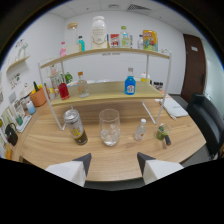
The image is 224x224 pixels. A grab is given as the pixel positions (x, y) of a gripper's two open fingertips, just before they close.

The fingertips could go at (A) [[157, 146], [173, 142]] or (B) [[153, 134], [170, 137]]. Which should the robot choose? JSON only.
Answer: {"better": "B", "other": "off_balance"}

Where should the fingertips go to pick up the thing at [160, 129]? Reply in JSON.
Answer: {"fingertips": [[154, 135], [170, 133]]}

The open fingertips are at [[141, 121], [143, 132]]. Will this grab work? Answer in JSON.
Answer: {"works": true}

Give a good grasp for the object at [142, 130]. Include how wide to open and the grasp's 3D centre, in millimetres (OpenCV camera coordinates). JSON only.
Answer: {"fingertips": [[133, 126], [150, 129]], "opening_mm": 65, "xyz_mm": [108, 56, 303]}

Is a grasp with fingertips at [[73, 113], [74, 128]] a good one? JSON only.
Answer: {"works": false, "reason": "blocked"}

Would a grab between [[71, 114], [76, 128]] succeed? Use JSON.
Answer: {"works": false, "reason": "blocked"}

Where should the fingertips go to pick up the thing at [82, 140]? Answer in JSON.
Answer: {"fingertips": [[63, 121], [85, 119]]}

